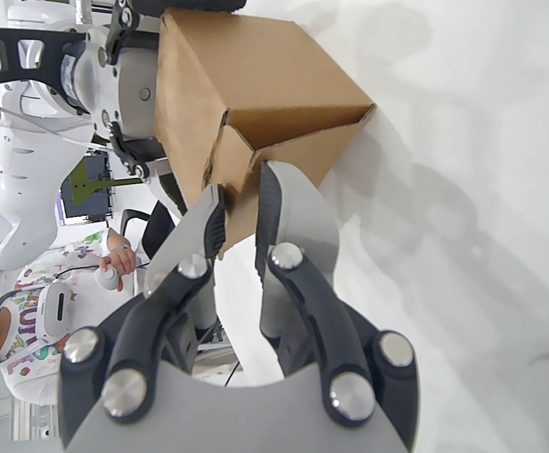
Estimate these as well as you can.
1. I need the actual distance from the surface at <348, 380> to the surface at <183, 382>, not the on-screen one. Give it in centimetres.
3.4
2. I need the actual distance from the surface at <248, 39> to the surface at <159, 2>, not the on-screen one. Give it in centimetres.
4.3
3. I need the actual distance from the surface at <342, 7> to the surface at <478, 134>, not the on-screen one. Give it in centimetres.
9.3
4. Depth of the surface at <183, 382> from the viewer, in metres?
0.065
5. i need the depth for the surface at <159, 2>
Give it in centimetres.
11.8
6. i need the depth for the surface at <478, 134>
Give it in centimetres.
10.5
